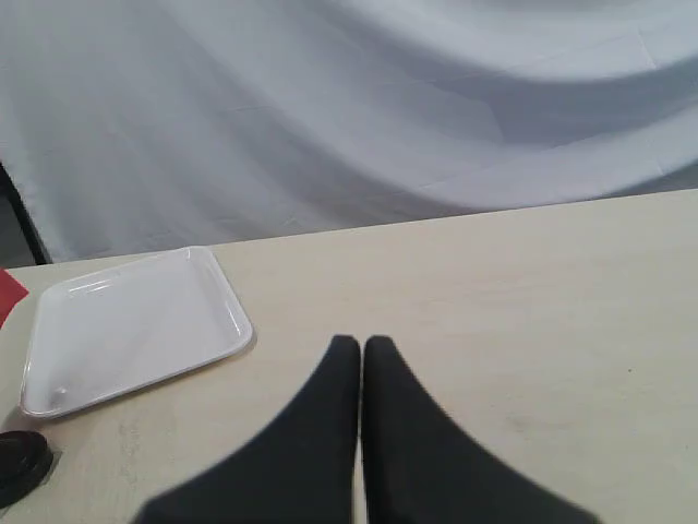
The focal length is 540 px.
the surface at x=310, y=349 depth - 49.0 centimetres
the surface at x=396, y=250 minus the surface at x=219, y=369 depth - 16.3 centimetres
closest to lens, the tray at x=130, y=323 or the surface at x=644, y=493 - the surface at x=644, y=493
